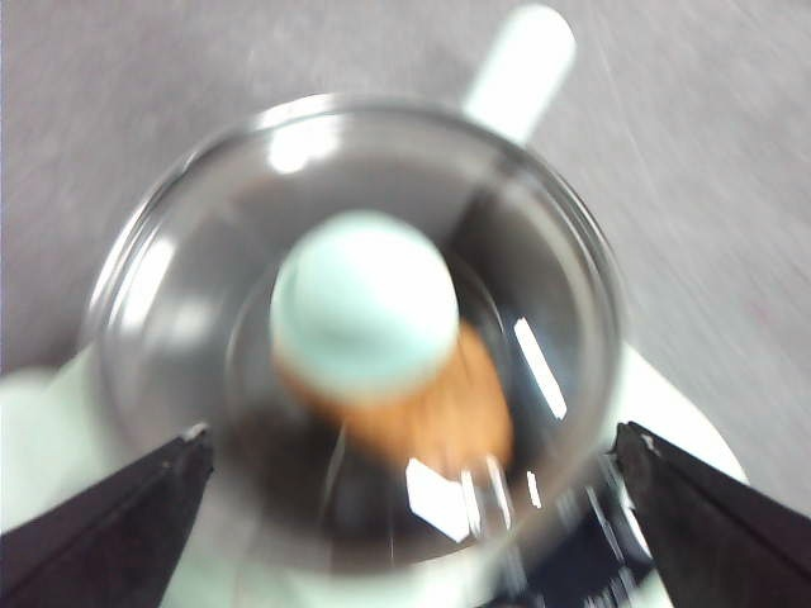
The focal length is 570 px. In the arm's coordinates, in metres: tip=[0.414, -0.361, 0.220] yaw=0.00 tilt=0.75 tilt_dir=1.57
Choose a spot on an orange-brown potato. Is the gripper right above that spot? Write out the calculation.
Orange-brown potato: pixel (450, 411)
Spot straight below the gripper: (418, 472)
Error right in the image ≈ 0.009 m
Error up in the image ≈ 0.018 m
Image right, in the arm's axes = (cos(yaw), sin(yaw)) = (cos(0.00), sin(0.00)) = (1.000, 0.000)
Image up, in the arm's axes = (-sin(yaw), cos(yaw)) = (0.000, 1.000)
Move = error right × image right + error up × image up = 0.009 × (1.000, 0.000) + 0.018 × (0.000, 1.000) = (0.009, 0.018) m
New position = tip + move = (0.414, -0.361) + (0.009, 0.018) = (0.423, -0.343) m
Length of the move = √(0.009² + 0.018²) = 0.02012 m
Lined up (within 0.02 m)? 0.02012 ≥ 0.02, so no
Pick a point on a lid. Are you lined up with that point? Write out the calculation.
Lid: pixel (191, 291)
Spot straight below the gripper: (418, 472)
Error right in the image ≈ -0.076 m
Error up in the image ≈ 0.058 m
Image right, in the arm's axes = (cos(yaw), sin(yaw)) = (cos(0.00), sin(0.00)) = (1.000, 0.000)
Image up, in the arm's axes = (-sin(yaw), cos(yaw)) = (0.000, 1.000)
Move = error right × image right + error up × image up = -0.076 × (1.000, 0.000) + 0.058 × (0.000, 1.000) = (-0.076, 0.058) m
New position = tip + move = (0.414, -0.361) + (-0.076, 0.058) = (0.338, -0.303) m
Length of the move = √((-0.076)² + 0.058²) = 0.096 m
Lined up (within 0.02 m)? 0.096 ≥ 0.02, so no
